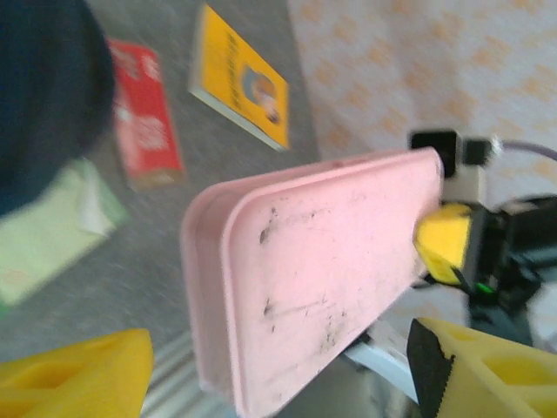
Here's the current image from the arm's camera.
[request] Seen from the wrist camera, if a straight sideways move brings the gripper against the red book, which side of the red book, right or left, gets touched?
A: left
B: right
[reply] B
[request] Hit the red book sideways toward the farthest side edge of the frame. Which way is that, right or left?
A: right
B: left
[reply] A
